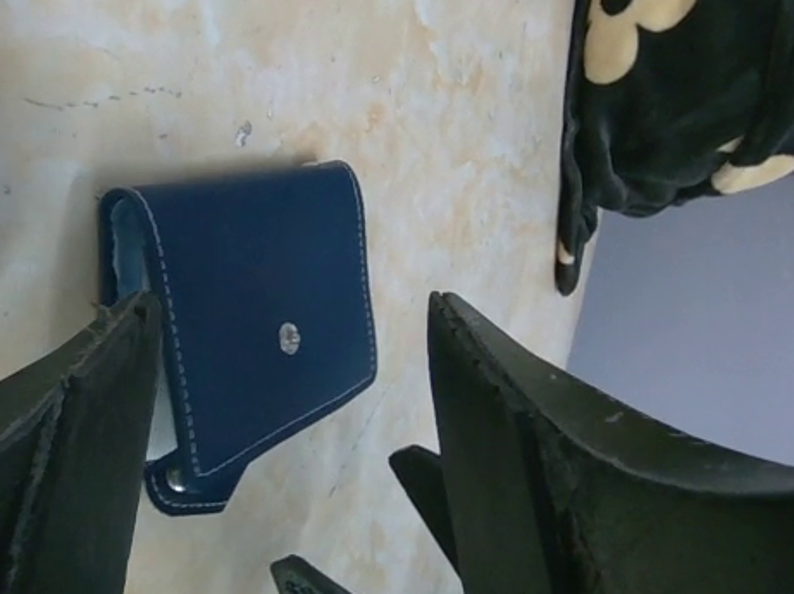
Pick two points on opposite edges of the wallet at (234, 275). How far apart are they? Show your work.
True span: about 7.3 cm
Opposite edges: (222, 176), (257, 457)
Span in pixels = sqrt((257 - 222)^2 + (457 - 176)^2) = 283 px
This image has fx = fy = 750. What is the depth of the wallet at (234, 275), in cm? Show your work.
Distance from the camera = focal length * true span / span in pixels = 750 * 7.3 / 283 = 19.3 cm
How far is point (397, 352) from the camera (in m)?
0.353
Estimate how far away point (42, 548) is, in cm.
7.9
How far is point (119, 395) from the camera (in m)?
0.111
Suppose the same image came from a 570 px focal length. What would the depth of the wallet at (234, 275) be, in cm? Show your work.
Distance from the camera = focal length * true span / span in pixels = 570 * 7.3 / 283 = 14.7 cm
